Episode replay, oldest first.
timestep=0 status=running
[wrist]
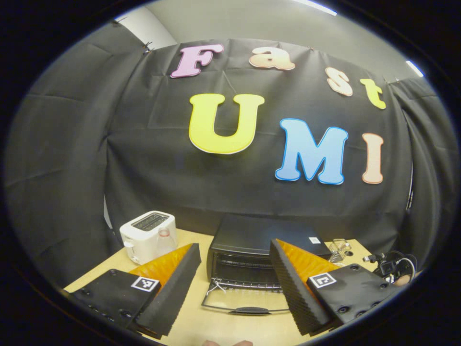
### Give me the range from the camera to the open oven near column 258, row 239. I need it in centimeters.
39.6

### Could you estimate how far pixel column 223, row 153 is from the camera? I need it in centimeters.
65.9

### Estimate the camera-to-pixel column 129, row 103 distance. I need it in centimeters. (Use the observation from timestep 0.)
68.3

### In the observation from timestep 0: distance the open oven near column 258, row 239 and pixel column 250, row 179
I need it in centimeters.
33.3

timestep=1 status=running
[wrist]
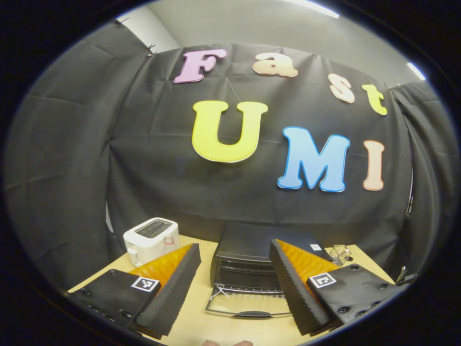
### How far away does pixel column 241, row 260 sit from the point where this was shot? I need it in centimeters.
33.2

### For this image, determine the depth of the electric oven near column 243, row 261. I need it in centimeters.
33.2

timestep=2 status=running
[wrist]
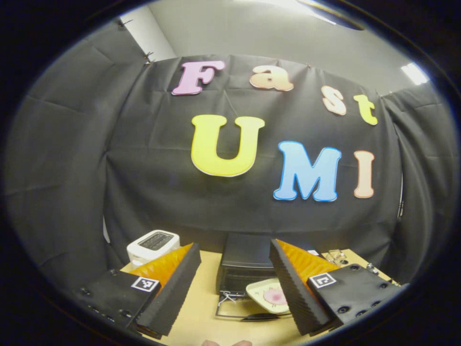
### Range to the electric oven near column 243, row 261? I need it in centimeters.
37.0

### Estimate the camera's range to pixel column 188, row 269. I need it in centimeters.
10.1

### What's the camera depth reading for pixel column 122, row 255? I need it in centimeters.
67.7

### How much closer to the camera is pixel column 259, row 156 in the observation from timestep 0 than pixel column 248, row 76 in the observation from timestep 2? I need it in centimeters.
11.3

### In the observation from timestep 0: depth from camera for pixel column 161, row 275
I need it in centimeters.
7.5

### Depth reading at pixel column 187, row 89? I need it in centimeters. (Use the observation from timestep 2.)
77.4

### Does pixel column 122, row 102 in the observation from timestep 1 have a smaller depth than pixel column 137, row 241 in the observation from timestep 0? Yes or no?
no

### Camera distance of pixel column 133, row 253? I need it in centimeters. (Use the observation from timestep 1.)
36.4

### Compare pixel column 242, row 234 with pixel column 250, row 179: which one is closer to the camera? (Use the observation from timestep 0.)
pixel column 242, row 234

